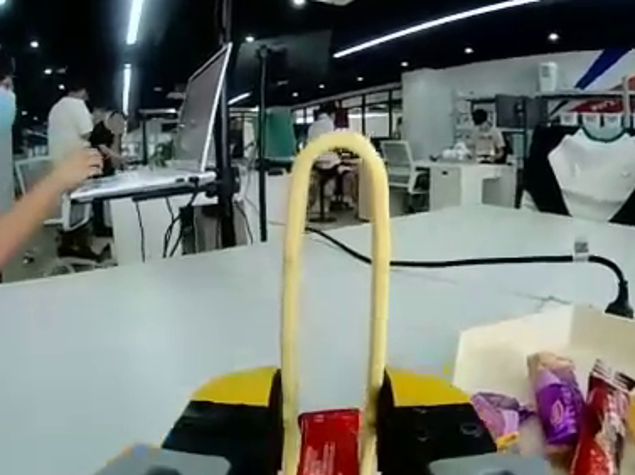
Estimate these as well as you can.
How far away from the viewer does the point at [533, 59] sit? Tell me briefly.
Around 4.11 meters.

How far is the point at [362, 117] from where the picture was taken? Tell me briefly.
Maybe 5.80 meters.

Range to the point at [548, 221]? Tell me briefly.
Approximately 0.73 meters.

